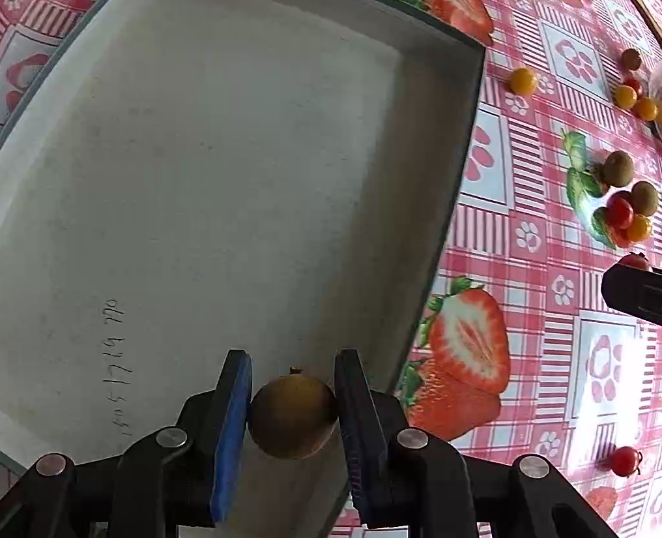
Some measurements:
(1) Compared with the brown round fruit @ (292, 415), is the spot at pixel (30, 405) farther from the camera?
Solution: Yes.
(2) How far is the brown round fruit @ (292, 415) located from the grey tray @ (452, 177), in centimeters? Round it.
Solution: 14 centimeters.
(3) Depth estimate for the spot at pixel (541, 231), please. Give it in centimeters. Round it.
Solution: 22 centimeters.
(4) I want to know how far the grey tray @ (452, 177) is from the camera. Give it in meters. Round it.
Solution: 0.19 meters.
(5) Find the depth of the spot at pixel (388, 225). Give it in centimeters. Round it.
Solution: 20 centimeters.
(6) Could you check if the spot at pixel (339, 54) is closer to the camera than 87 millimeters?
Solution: No.
